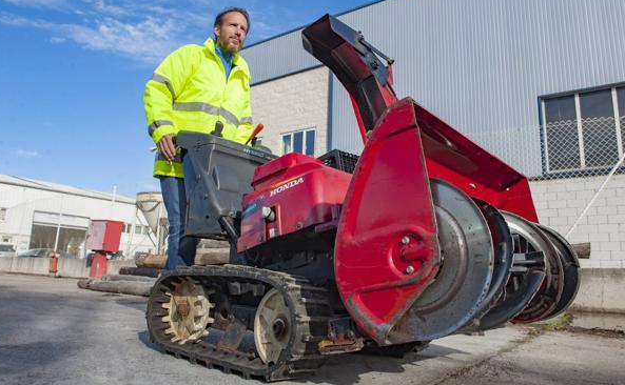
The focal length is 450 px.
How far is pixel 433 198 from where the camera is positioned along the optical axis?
2331 mm

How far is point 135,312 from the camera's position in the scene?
19.0 feet

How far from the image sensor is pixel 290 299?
2.49 meters

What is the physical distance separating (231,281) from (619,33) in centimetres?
1071

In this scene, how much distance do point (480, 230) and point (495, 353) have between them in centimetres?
230

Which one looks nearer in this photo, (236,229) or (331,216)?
(331,216)

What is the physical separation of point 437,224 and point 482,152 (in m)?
0.70

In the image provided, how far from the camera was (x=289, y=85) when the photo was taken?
15707mm

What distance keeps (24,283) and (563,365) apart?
37.5ft

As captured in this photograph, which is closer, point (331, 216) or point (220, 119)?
point (331, 216)

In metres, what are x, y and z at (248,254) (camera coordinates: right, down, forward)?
(-0.49, 0.46, 3.41)

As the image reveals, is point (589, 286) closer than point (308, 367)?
No

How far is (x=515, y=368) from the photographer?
3.31m

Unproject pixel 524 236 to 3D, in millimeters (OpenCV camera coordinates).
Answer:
(1296, 267, 2761)

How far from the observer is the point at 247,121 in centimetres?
448

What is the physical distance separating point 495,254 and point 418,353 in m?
1.69

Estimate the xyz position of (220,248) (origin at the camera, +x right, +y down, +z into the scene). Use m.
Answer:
(-1.69, 1.04, 8.30)

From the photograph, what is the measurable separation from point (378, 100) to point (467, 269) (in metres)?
1.67

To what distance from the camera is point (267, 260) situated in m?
3.33

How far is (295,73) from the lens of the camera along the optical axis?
15613mm

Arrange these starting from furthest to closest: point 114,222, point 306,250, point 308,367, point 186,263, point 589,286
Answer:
1. point 114,222
2. point 589,286
3. point 186,263
4. point 306,250
5. point 308,367

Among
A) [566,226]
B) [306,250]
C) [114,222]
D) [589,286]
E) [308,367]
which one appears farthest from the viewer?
[114,222]

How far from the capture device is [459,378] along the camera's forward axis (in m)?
2.91
